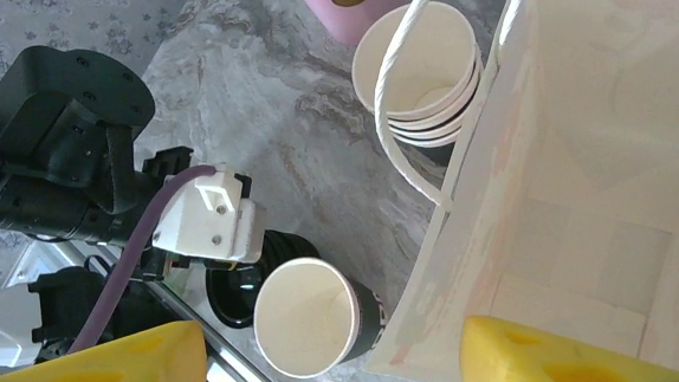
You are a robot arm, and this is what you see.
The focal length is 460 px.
How far left/right must the TCP travel to sit in line with the top cup at (433, 68), in meters? Answer: 0.089 right
Forward distance along the gripper's axis, fingertips to the unlidded coffee cup at (317, 319), in meters? Answer: 0.270
Sideways distance, fingertips to the unlidded coffee cup at (317, 319), in meters? Answer: 0.010 left
how far away is the top cup at (433, 68) from the camera in this shot
In meters, please. Answer: 0.391
